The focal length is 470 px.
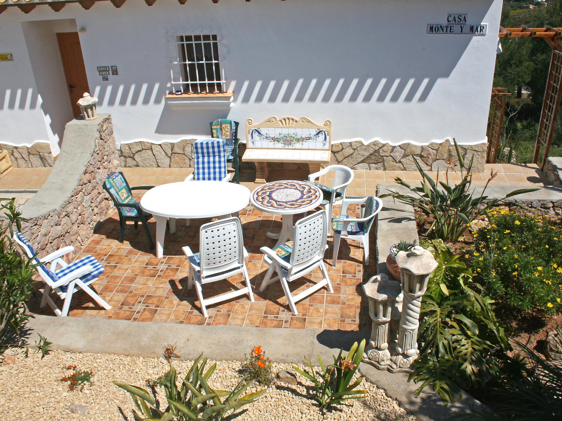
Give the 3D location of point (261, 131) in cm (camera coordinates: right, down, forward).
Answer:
(-36, -146, 876)

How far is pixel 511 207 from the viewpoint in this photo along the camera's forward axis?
20.2ft

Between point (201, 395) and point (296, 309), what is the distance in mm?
1997

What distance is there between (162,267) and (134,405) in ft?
8.21

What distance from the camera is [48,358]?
4.21 metres

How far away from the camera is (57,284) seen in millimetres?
4930

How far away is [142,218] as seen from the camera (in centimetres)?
638

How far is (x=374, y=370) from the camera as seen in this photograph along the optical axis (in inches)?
154

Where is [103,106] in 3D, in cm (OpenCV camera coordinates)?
(-346, -203, 921)

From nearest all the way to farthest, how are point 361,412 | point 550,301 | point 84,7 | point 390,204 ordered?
point 361,412 < point 550,301 < point 390,204 < point 84,7

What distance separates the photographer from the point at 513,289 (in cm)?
446

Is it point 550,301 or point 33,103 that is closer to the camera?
point 550,301

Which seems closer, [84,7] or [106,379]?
[106,379]

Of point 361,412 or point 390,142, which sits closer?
point 361,412

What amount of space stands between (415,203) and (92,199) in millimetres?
4638

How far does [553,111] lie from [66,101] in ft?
32.2

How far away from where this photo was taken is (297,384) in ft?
12.8

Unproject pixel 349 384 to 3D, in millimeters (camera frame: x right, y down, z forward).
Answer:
(559, 1420, 3836)

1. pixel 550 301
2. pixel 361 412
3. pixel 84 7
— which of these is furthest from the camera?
pixel 84 7

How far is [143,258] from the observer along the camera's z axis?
20.6 feet

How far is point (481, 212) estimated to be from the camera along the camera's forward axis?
5.41 m

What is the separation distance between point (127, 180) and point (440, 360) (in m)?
6.79

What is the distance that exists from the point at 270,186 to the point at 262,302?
1779 mm
